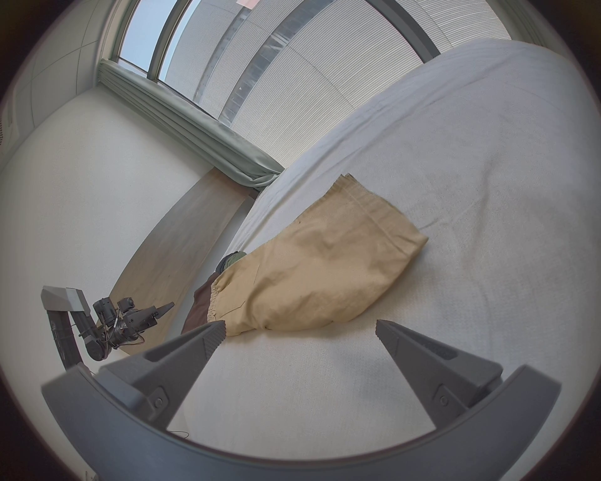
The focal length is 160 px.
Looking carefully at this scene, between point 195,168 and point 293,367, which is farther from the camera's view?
point 195,168

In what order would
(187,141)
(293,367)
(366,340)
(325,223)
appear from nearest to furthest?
(366,340) → (293,367) → (325,223) → (187,141)

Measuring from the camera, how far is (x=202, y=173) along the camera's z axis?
1.163 meters

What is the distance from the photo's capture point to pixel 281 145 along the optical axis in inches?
44.90

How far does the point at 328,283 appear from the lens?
170 mm

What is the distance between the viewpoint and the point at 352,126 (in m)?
0.551

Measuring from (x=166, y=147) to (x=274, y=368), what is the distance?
1.675 metres

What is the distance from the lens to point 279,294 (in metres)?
0.208

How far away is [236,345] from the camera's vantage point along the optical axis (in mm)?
274

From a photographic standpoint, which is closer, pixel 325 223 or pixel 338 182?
pixel 325 223

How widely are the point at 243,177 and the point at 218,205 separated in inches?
11.73

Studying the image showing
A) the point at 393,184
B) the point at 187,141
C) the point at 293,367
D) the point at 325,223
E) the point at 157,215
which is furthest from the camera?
the point at 187,141

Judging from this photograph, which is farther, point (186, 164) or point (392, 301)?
point (186, 164)

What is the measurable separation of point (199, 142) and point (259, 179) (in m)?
0.577

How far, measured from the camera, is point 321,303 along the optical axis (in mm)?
156

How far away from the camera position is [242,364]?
0.739 ft

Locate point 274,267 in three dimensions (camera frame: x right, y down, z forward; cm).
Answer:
(-4.2, 4.3, 26.4)

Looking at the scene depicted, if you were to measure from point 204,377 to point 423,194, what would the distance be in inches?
21.92

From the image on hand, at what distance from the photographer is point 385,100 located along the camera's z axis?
18.05 inches

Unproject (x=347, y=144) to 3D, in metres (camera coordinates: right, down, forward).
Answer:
(0.145, -0.294, 0.441)

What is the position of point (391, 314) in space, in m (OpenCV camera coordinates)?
(0.075, 0.060, 0.115)

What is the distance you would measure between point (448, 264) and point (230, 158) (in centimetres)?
139.7

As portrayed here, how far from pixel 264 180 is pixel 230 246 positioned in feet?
2.048
